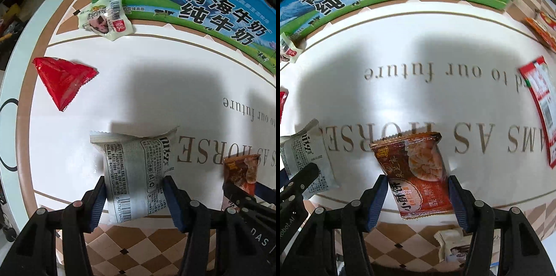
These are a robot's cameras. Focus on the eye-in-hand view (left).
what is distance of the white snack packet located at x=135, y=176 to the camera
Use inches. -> approx. 4.2in
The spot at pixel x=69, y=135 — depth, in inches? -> approx. 5.2in
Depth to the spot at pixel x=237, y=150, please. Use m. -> approx. 0.132m
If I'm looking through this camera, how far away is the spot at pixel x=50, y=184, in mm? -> approx. 135mm
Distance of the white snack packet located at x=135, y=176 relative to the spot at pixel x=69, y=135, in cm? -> approx. 8.6cm
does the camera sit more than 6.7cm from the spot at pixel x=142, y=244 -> yes
